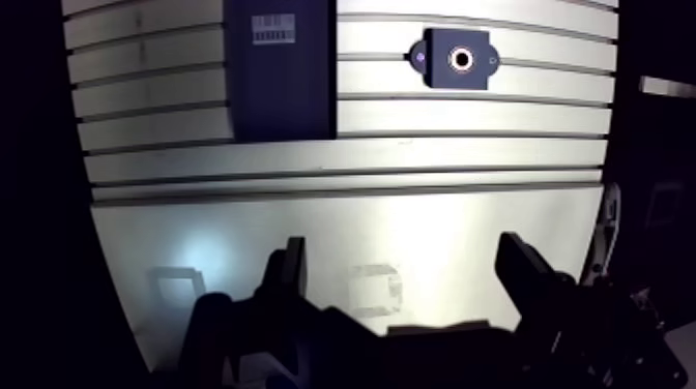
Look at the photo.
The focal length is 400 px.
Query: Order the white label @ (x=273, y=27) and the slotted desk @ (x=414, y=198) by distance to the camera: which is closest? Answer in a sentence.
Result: The nearer one is the white label.
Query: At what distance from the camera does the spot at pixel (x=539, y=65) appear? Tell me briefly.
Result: Somewhere near 0.474 m.
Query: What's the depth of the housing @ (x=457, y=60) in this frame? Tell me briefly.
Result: Approximately 0.446 m.
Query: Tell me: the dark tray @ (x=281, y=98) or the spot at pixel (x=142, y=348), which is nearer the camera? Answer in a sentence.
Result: It's the dark tray @ (x=281, y=98).
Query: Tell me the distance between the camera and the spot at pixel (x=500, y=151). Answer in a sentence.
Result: That's 0.517 m.
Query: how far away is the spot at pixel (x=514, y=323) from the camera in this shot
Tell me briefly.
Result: Somewhere near 0.626 m.
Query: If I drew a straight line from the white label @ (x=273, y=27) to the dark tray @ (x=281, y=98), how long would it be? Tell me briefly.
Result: Roughly 0.089 m.
